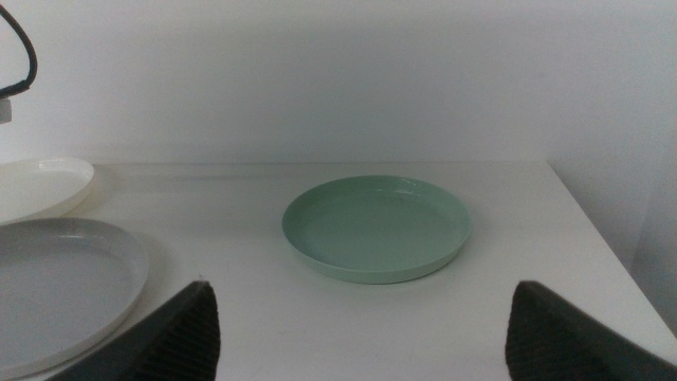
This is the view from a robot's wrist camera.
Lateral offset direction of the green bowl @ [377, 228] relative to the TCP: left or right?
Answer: Right
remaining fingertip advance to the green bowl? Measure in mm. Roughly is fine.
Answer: 351 mm
